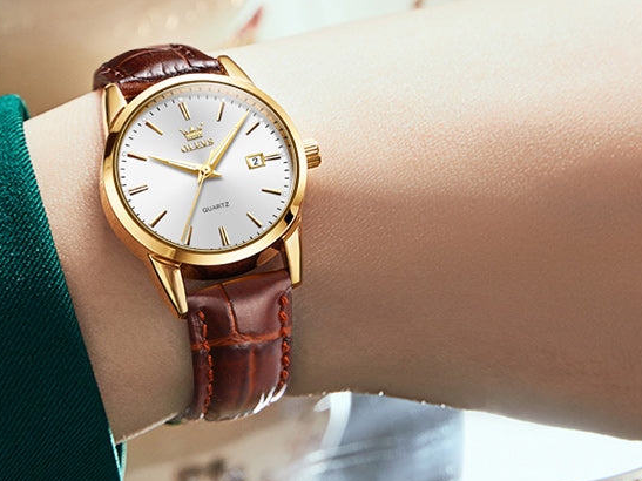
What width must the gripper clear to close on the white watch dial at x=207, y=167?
3cm.
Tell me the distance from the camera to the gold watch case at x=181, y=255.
28cm.
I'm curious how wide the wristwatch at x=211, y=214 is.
3cm.
